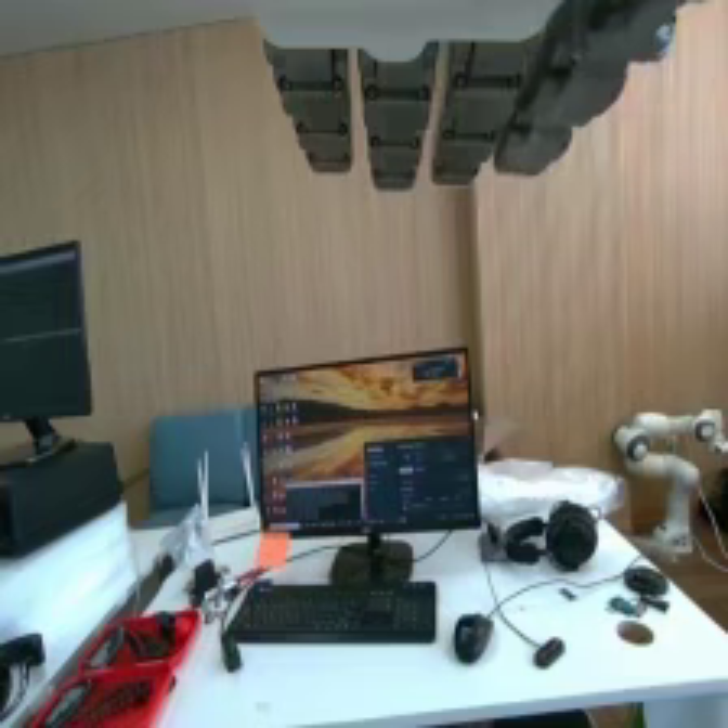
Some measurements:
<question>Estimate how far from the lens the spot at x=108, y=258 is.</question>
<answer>Around 2.72 metres.</answer>
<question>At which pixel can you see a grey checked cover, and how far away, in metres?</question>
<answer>I can't spot any grey checked cover.</answer>
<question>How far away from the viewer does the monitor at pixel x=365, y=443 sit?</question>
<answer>Somewhere near 1.08 metres.</answer>
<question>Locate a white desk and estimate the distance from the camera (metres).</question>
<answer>x=349, y=680, 0.79 metres</answer>
